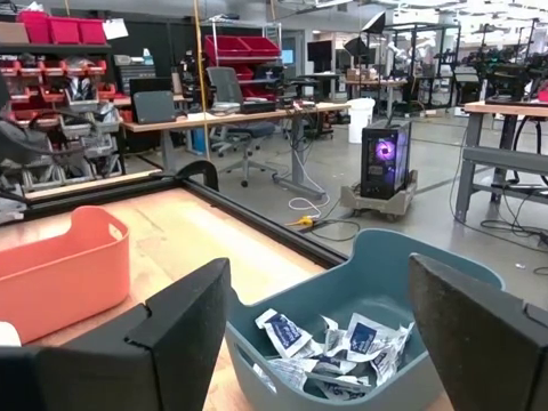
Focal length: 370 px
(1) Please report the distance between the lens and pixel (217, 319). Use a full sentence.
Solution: Relative to the camera, pixel (217, 319) sits at a depth of 9.0 cm.
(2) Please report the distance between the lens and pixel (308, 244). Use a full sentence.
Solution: Relative to the camera, pixel (308, 244) sits at a depth of 47.7 cm.
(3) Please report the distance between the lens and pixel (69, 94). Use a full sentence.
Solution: Relative to the camera, pixel (69, 94) sits at a depth of 217.1 cm.
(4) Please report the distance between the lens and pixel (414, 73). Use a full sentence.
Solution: Relative to the camera, pixel (414, 73) sits at a depth of 529.1 cm.
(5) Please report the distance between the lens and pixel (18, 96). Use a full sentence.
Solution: Relative to the camera, pixel (18, 96) sits at a depth of 213.7 cm.
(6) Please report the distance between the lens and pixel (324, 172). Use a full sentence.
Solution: Relative to the camera, pixel (324, 172) sits at a depth of 410.8 cm.
